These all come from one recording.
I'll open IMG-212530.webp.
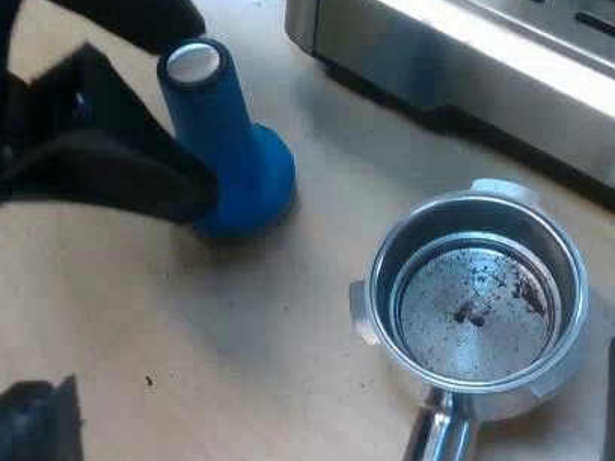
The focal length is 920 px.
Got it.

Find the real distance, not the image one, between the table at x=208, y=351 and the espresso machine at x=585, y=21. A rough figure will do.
The direct distance between the table at x=208, y=351 and the espresso machine at x=585, y=21 works out to 17 centimetres.
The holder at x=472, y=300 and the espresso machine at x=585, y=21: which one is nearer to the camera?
Comparing the holder at x=472, y=300 and the espresso machine at x=585, y=21, the smaller distance from the camera belongs to the holder.
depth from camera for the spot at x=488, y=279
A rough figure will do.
The photo places the spot at x=488, y=279 at a depth of 27 centimetres.
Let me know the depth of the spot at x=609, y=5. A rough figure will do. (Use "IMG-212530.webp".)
From where the picture was taken, the spot at x=609, y=5 is about 31 centimetres away.
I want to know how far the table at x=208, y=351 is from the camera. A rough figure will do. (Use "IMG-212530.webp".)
Relative to the camera, the table at x=208, y=351 sits at a depth of 32 centimetres.
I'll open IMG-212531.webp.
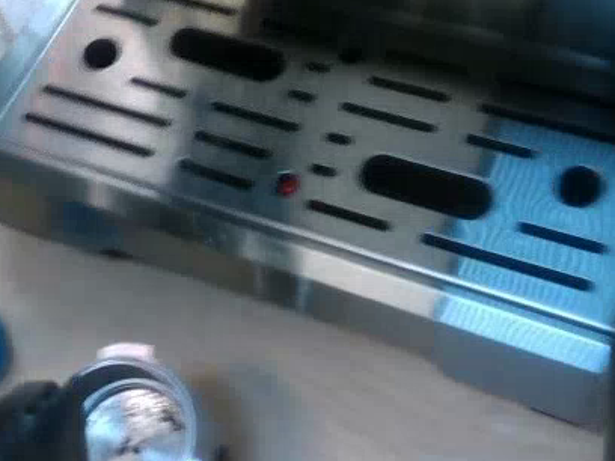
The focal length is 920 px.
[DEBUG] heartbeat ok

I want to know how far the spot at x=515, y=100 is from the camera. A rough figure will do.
The distance from the camera to the spot at x=515, y=100 is 37 centimetres.
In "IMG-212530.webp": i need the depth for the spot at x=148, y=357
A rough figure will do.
The photo places the spot at x=148, y=357 at a depth of 32 centimetres.
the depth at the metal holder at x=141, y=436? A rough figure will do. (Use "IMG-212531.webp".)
The metal holder at x=141, y=436 has a depth from the camera of 35 centimetres.
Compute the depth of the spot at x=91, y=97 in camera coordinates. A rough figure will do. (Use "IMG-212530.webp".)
The distance from the camera to the spot at x=91, y=97 is 23 centimetres.
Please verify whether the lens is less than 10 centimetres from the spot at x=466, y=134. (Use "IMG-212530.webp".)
no
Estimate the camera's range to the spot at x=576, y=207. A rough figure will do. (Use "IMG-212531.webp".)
The depth of the spot at x=576, y=207 is 35 centimetres.
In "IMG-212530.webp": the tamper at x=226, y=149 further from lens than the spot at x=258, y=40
no
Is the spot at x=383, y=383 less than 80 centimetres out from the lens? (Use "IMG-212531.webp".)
yes
